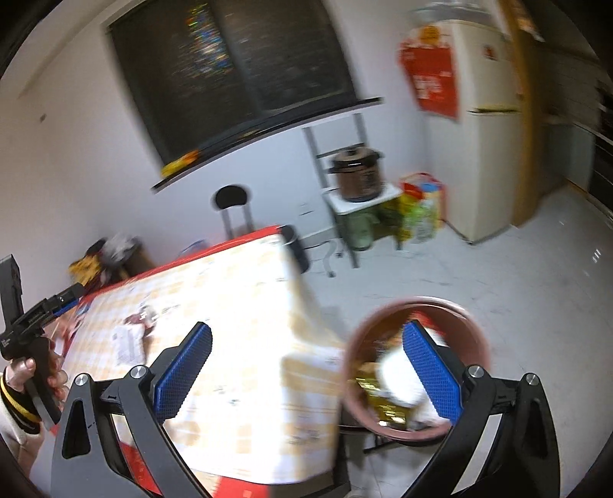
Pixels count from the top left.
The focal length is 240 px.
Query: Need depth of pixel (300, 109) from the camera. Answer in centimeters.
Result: 131.4 cm.
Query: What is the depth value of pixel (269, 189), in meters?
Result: Pixel (269, 189) sits about 1.473 m away.
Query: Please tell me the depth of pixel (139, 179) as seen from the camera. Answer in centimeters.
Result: Maybe 121.9 cm.
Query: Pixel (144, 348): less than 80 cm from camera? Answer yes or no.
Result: Yes.
